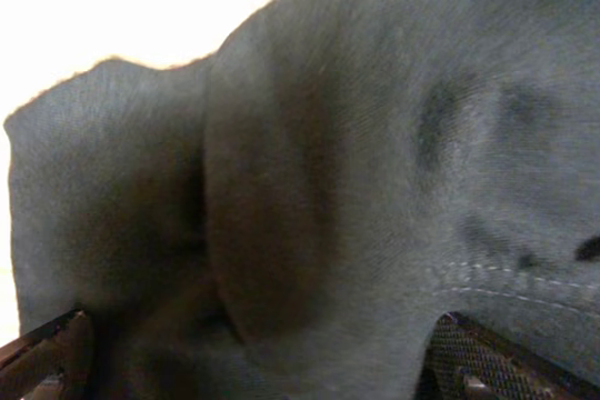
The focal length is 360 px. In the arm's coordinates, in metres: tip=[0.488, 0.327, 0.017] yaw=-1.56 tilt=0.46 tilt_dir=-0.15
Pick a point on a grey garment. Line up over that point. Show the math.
Grey garment: at (357, 172)
Going straight down, the gripper lands at: (260, 328)
Error right in the image ≈ 0.024 m
Error up in the image ≈ 0.041 m
Image right, in the arm's axes = (cos(yaw), sin(yaw)) = (cos(-1.56), sin(-1.56)) = (0.011, -1.000)
Image up, in the arm's axes = (-sin(yaw), cos(yaw)) = (1.000, 0.011)
Move = error right × image right + error up × image up = 0.024 × (0.011, -1.000) + 0.041 × (1.000, 0.011) = (0.041, -0.024) m
Target = tip + move = (0.488, 0.327) + (0.041, -0.024) = (0.529, 0.303) m
Length of the move = √(0.041² + (-0.024)²) = 0.048 m
Lined up to begin with (within 0.02 m)? 0.048 ≥ 0.02, so no
